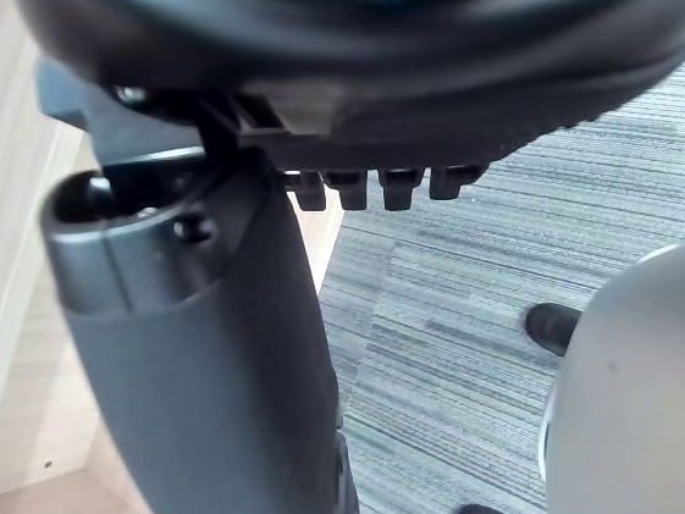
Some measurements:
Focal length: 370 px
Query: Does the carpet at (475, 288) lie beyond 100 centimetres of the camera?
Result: No.
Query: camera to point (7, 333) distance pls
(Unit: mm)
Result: Approx. 285 millimetres.
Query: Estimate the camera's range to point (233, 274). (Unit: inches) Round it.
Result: Approx. 2 inches.
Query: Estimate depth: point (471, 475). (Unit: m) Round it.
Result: Approx. 0.54 metres.
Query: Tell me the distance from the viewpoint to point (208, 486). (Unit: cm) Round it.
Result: Approx. 6 centimetres.
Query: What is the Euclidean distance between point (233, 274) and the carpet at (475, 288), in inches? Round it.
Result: Approx. 23 inches.
